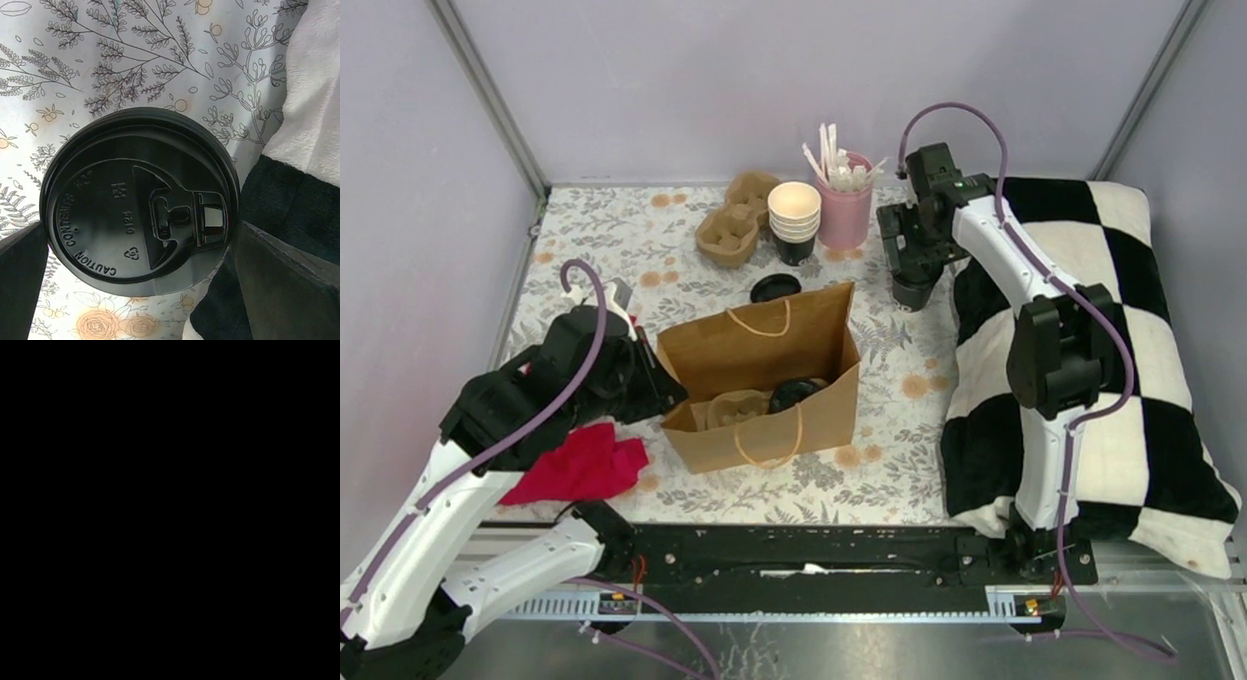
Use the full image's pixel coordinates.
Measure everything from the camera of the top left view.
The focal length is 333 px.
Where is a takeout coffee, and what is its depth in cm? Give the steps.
Location: (138, 202)
Endpoints: (39, 202), (239, 202)
Size in pixels = 239 - 39 = 200 px
True size ≈ 8.7 cm
Distance = focal length * true size / size in pixels = 333 * 8.7 / 200 = 14.5 cm
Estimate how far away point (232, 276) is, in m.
0.24
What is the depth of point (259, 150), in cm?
25.6
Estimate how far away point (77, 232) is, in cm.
14.4
